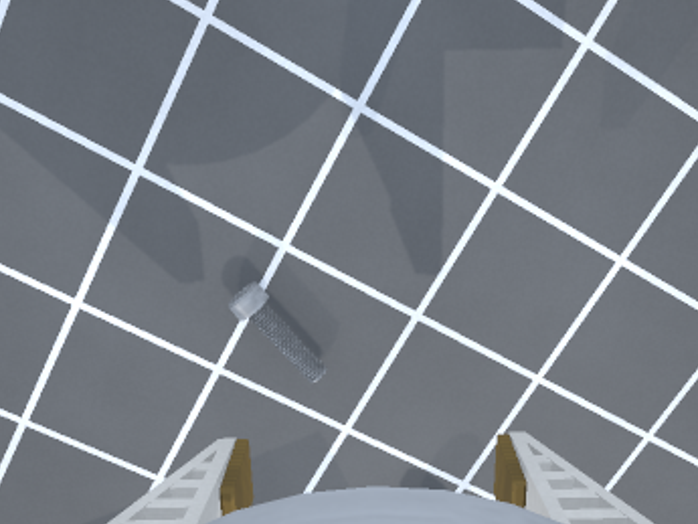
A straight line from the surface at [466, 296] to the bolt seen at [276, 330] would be 4.1 centimetres long.
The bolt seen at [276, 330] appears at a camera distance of 14.9 centimetres.
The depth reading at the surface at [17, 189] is 14.7 centimetres.
